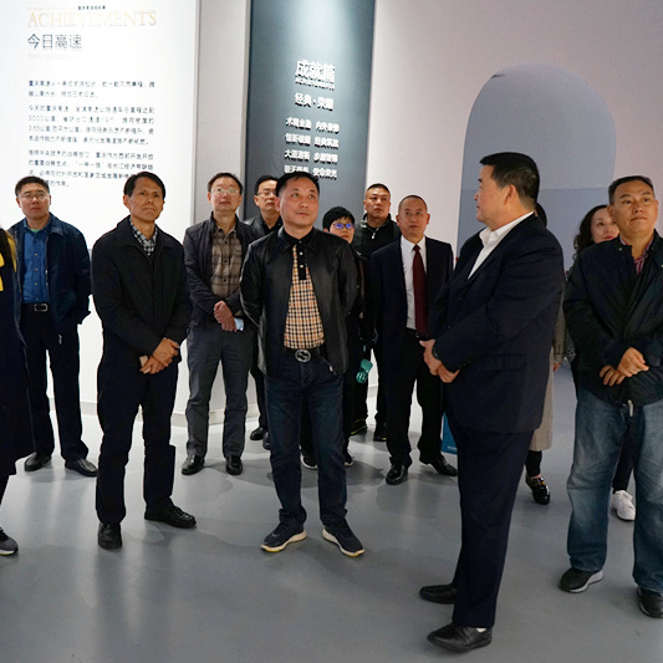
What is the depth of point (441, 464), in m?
4.930
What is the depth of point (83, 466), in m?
4.537
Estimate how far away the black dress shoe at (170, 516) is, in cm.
384.7
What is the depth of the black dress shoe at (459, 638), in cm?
282.5
